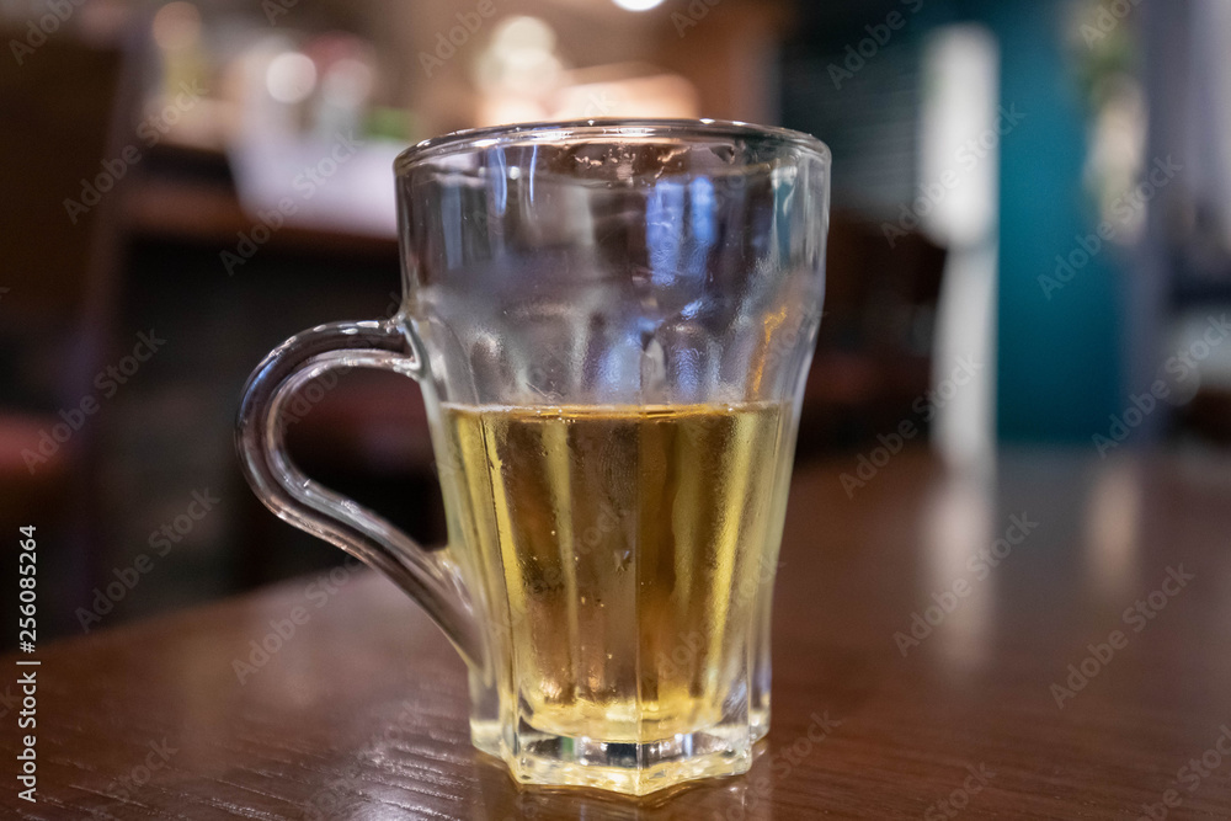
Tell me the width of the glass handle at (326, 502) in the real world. Approximately 3.8 cm.
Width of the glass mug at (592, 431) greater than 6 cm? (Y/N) Y.
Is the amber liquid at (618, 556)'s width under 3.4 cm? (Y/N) N.
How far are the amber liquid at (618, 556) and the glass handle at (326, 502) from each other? Approximately 5.8 cm.
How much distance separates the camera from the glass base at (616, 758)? Approximately 28.3 cm.
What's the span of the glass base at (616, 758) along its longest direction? Approximately 4.8 cm.
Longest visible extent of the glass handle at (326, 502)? Approximately 7.0 cm.
